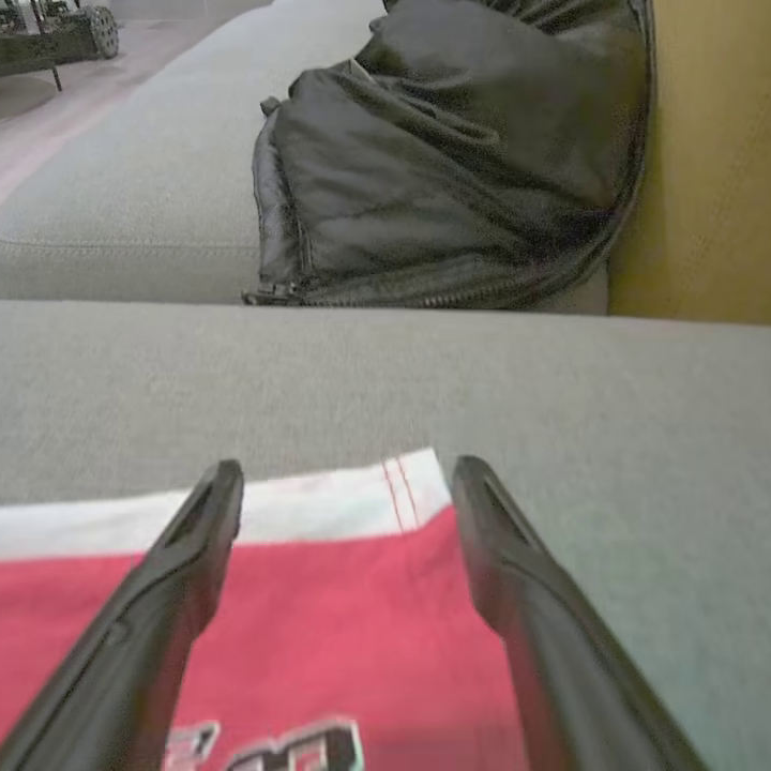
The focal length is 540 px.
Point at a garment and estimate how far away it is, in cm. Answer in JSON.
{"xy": [452, 148], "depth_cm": 36.2}
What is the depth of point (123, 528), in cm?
17.1
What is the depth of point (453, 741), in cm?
11.9
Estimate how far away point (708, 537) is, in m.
0.17
